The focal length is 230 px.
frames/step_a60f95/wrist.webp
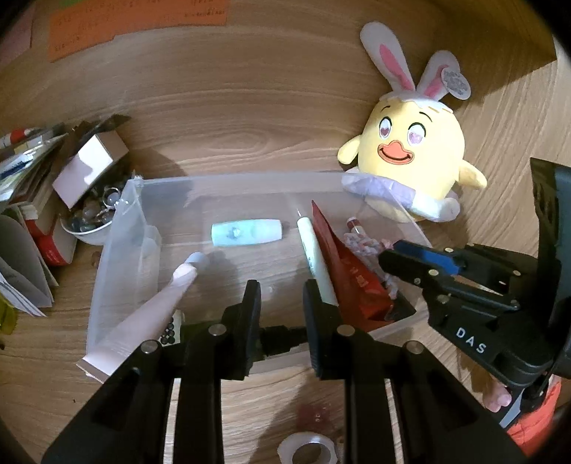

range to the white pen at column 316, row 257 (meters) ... 0.214
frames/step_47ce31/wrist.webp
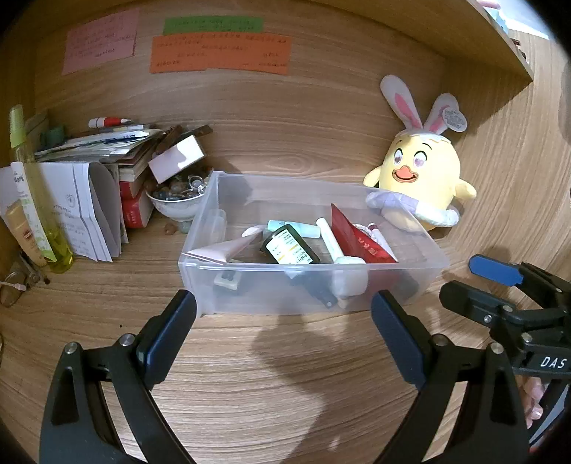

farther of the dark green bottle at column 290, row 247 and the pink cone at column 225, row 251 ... dark green bottle
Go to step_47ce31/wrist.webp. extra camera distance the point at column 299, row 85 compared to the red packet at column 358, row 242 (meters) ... 0.056
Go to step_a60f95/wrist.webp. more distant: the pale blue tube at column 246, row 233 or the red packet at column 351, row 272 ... pale blue tube
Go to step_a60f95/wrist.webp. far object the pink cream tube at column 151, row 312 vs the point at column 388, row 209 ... point at column 388, row 209
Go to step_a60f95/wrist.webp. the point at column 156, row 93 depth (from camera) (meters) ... 0.184
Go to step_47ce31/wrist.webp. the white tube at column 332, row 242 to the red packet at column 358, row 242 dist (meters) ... 0.051
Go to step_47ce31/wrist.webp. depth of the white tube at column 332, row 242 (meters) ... 0.292
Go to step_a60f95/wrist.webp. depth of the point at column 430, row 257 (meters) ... 0.146
